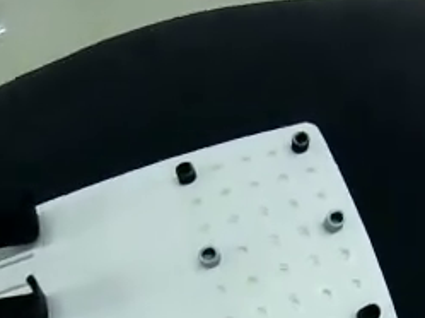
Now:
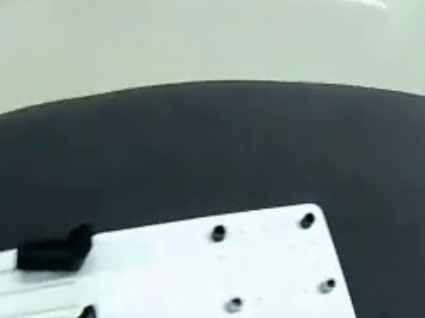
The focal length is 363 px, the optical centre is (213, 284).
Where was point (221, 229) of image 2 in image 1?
[187, 167]
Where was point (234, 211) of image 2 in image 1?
[210, 145]
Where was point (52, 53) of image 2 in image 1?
[19, 29]
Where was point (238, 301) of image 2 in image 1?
[211, 252]
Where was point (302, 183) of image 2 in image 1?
[296, 104]
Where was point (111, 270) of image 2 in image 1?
[70, 236]
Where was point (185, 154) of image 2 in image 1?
[151, 94]
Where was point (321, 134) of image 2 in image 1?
[315, 47]
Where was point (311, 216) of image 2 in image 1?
[304, 136]
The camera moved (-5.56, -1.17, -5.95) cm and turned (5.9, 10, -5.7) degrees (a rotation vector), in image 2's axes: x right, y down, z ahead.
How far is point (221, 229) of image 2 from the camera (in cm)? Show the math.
Match in image 1: (187, 167)
Lens distortion: too large to triangulate
Depth ~ 28.9 cm
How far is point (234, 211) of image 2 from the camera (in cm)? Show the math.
Match in image 1: (210, 145)
Lens distortion: too large to triangulate
Depth ~ 31.0 cm
